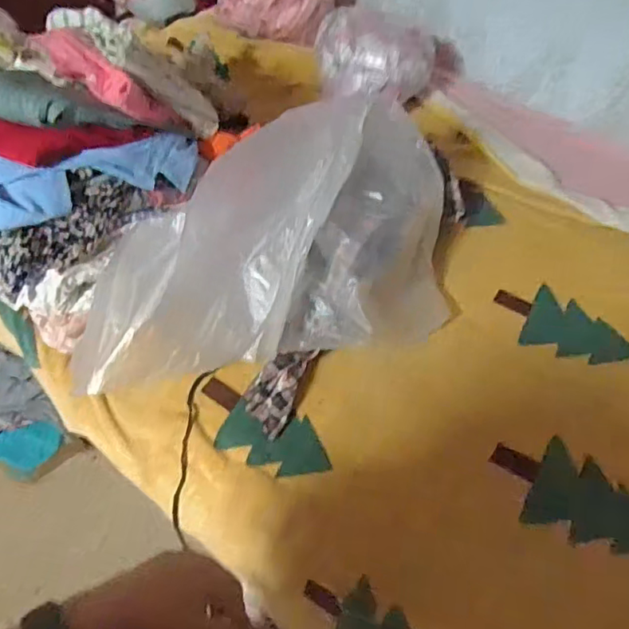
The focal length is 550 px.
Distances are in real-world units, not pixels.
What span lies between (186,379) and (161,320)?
0.160m

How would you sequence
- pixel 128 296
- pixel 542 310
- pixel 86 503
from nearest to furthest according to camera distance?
pixel 128 296 < pixel 542 310 < pixel 86 503

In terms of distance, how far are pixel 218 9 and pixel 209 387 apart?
3.000ft

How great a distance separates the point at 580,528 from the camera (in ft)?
2.369

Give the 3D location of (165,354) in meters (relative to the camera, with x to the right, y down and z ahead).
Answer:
(-0.185, 0.049, 0.675)

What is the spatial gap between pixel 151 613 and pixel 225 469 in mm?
322

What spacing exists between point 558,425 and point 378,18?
79.8 centimetres

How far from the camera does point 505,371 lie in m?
0.850

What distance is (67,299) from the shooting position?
2.482ft

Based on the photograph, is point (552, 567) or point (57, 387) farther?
point (57, 387)

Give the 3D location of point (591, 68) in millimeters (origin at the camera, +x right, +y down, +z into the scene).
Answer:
(540, -485, 1115)

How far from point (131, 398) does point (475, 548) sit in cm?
50.5

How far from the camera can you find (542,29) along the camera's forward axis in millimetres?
1129

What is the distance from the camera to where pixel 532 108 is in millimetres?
1224

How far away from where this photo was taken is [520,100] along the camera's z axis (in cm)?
122.8

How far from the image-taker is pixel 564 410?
0.807m

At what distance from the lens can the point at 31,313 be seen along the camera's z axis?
81.1 cm

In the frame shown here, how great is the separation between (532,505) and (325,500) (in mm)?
265

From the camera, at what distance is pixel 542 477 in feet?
2.460

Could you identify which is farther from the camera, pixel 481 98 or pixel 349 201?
pixel 481 98

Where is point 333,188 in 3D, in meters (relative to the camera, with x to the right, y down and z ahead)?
(0.024, -0.167, 0.729)

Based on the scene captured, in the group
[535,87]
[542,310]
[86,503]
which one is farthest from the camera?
[86,503]

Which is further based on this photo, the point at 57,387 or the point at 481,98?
the point at 481,98
